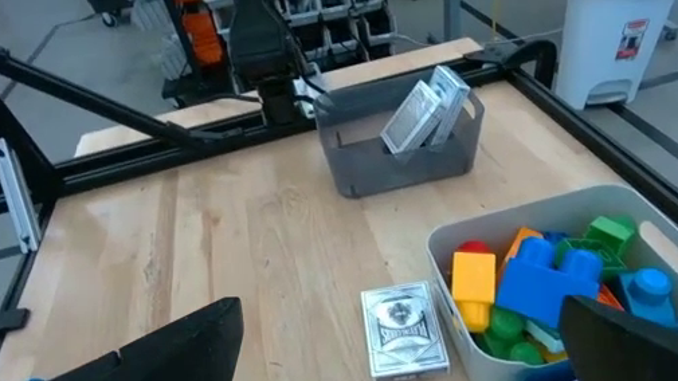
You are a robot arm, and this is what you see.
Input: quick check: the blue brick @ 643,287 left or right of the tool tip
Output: right
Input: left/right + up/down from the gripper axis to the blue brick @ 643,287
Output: 212 millimetres to the right, 98 millimetres down
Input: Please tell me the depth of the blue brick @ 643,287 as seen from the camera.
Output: approximately 336 millimetres
